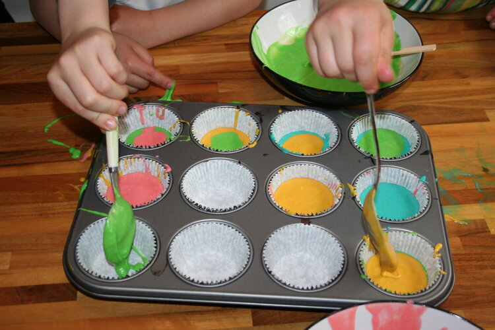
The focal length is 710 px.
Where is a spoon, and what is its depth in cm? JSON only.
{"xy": [371, 210], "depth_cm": 59.8}
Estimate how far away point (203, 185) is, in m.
0.708
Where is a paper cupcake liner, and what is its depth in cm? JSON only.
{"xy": [409, 249], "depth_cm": 63.1}
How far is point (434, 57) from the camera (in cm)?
79.6
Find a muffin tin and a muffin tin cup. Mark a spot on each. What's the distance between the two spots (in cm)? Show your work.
Muffin tin: at (256, 220), depth ≈ 63.7 cm
Muffin tin cup: at (303, 257), depth ≈ 65.3 cm
Gap in the image plane ≈ 5.7 cm
Depth gap = 65.3 − 63.7 = 1.6 cm
Distance = √(gap in the image plane² + depth gap²) = √(5.7² + 1.6²) = 5.9 cm
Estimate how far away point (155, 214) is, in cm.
64.2
